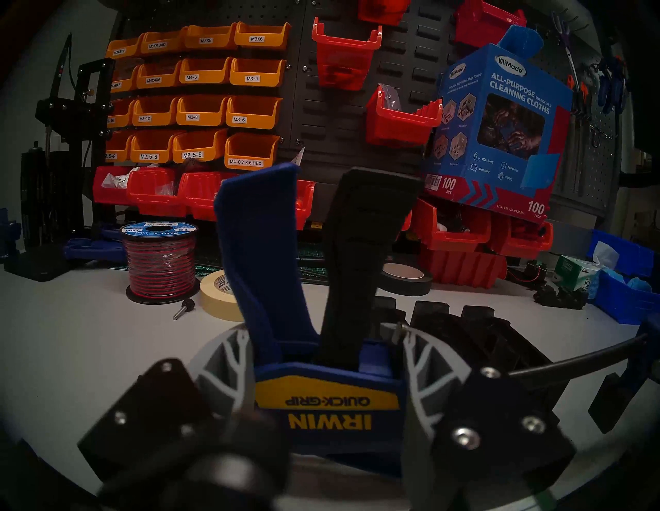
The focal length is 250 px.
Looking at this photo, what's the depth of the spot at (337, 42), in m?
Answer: Close to 0.328m.
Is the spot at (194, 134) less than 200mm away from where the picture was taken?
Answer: no
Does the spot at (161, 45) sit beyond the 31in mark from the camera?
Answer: no
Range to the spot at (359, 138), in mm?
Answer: Close to 520mm.
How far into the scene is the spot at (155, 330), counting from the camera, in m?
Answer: Depth: 0.242m.
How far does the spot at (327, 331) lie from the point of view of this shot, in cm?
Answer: About 9.8cm.
